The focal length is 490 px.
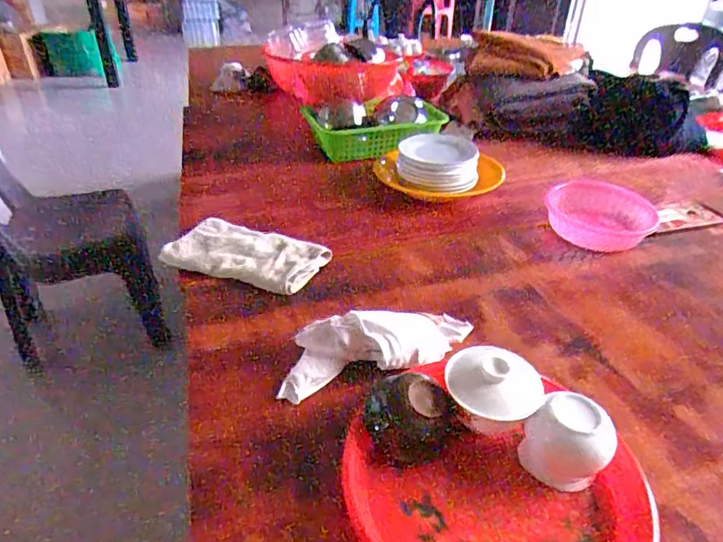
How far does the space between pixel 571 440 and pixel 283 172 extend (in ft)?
2.773

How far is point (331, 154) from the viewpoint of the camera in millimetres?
1044

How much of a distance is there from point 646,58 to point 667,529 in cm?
223.0

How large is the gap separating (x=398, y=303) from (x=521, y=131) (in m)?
0.755

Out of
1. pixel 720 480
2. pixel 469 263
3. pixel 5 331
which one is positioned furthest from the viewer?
pixel 5 331

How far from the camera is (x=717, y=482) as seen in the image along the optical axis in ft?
1.458

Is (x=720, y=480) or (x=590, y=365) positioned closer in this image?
(x=720, y=480)

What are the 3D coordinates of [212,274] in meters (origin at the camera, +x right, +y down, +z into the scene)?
(-0.217, 0.005, 0.706)

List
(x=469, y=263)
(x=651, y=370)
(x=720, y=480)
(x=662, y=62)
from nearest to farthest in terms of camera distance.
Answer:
(x=720, y=480) → (x=651, y=370) → (x=469, y=263) → (x=662, y=62)

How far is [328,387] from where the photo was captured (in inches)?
20.73

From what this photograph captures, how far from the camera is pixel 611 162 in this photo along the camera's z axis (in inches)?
42.52

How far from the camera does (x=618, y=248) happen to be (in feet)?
2.542

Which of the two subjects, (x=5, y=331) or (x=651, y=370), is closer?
(x=651, y=370)

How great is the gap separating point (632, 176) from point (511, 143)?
0.283 meters

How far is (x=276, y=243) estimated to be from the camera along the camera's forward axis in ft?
2.504

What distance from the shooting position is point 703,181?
1.000 m

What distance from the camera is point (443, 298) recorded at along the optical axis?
65.6 centimetres

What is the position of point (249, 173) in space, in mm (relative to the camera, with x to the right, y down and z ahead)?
(-251, -219, 1094)

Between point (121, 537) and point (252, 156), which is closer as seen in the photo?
point (252, 156)

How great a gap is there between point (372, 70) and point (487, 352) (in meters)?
0.891

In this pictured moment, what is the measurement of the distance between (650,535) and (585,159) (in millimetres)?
908

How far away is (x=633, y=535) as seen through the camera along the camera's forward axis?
0.384 meters

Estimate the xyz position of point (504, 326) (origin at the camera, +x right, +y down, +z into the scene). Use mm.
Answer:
(177, 69, 602)
